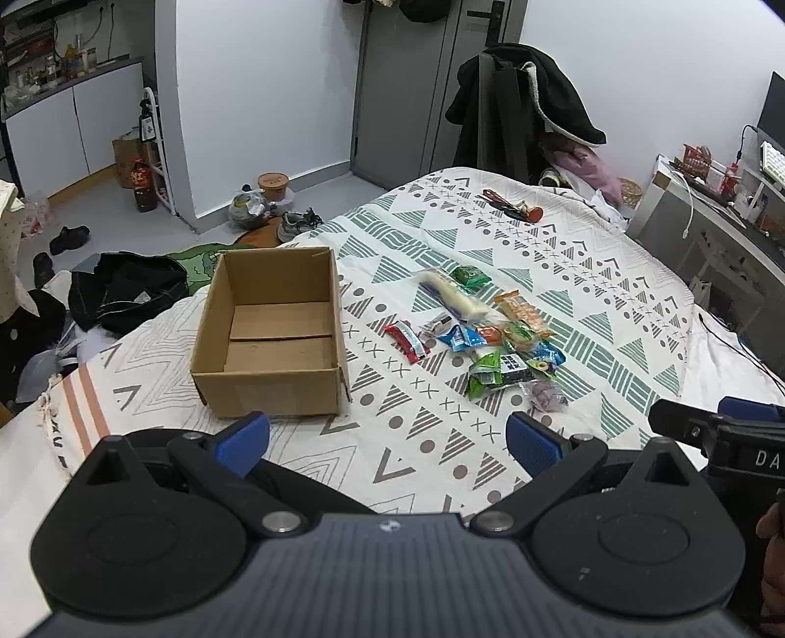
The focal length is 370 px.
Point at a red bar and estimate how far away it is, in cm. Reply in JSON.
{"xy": [405, 339], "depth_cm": 49.0}
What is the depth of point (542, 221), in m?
0.784
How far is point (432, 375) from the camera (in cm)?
46.2
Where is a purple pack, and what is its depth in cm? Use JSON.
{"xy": [545, 395], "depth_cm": 40.8}
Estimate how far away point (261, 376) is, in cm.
33.3
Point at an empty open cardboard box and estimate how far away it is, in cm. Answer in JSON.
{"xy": [275, 339], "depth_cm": 47.7}
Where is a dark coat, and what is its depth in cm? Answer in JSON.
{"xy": [564, 96], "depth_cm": 80.5}
